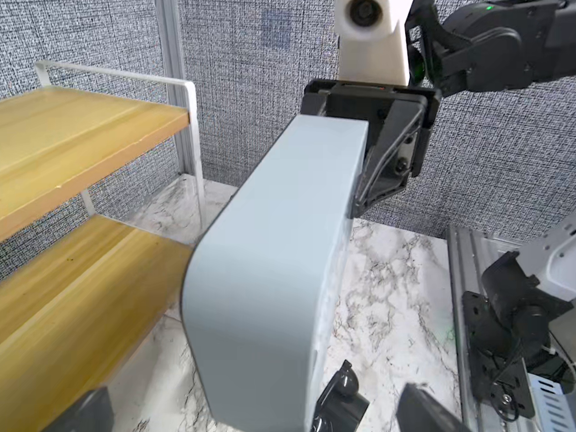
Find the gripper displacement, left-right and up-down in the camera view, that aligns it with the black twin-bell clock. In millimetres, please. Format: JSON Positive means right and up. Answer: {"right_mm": 82, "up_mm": -207}
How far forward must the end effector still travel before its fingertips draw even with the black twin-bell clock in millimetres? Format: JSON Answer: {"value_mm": 128}
